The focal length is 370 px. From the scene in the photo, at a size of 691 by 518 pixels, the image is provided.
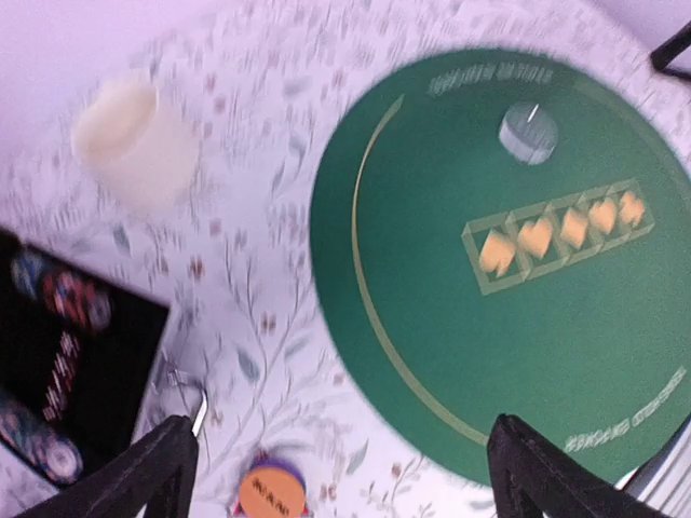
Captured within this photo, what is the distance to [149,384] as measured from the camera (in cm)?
23.1

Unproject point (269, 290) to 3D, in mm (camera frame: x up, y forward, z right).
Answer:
(-29, 285, -58)

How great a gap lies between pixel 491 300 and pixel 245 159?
0.247m

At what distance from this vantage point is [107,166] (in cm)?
24.0

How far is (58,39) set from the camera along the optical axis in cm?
29.2

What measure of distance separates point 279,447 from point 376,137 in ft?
0.898

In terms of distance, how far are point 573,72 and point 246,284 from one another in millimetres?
444

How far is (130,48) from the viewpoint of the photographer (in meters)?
0.374

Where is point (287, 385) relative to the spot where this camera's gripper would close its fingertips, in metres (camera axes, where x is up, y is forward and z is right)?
(-0.047, 0.169, -0.042)

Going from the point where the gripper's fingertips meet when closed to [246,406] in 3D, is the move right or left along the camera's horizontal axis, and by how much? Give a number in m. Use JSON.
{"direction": "left", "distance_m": 0.073}

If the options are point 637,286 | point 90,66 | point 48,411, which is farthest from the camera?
point 90,66

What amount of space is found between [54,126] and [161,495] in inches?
18.93

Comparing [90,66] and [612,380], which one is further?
[90,66]

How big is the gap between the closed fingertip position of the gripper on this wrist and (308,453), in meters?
0.183

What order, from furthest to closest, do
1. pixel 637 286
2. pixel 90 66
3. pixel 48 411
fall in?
1. pixel 90 66
2. pixel 637 286
3. pixel 48 411

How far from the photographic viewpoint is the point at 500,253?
11.34 inches

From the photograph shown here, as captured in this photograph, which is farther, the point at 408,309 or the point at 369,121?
the point at 369,121

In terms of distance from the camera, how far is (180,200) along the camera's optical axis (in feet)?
1.024

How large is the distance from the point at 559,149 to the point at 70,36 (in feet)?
1.848

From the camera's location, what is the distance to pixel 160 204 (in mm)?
309

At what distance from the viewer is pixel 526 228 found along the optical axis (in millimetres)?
294

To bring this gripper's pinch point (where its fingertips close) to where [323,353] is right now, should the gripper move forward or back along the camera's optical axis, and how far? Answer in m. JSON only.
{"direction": "forward", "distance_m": 0.176}

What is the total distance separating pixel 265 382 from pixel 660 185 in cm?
46.0

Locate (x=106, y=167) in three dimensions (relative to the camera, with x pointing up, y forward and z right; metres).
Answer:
(0.067, 0.241, -0.184)

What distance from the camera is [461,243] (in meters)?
0.291

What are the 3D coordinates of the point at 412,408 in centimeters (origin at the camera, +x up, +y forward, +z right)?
(-11.5, 25.3, 5.2)
